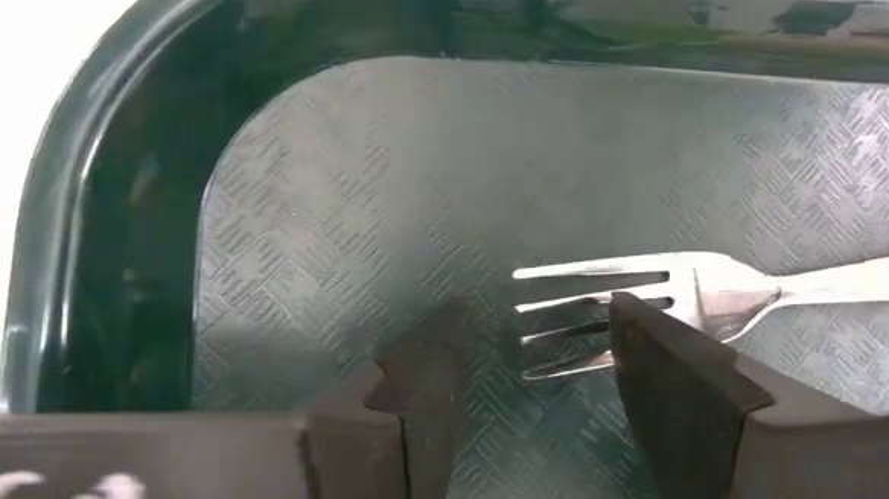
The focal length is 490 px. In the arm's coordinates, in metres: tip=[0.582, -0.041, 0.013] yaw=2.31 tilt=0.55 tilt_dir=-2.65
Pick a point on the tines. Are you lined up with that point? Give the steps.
Tines: at (591, 298)
Spot straight below the gripper: (531, 316)
Error right in the image ≈ 0.015 m
Error up in the image ≈ 0.004 m
Image right, in the arm's axes = (cos(yaw), sin(yaw)) = (cos(2.31), sin(2.31)) = (-0.674, 0.739)
Image up, in the arm's axes = (-sin(yaw), cos(yaw)) = (-0.739, -0.674)
Move = error right × image right + error up × image up = 0.015 × (-0.674, 0.739) + 0.004 × (-0.739, -0.674) = (-0.013, 0.008) m
Target = tip + move = (0.582, -0.041) + (-0.013, 0.008) = (0.569, -0.033) m
Length of the move = √((-0.013)² + 0.008²) = 0.015 m
Lined up (within 0.02 m)? 0.015 < 0.02, so yes
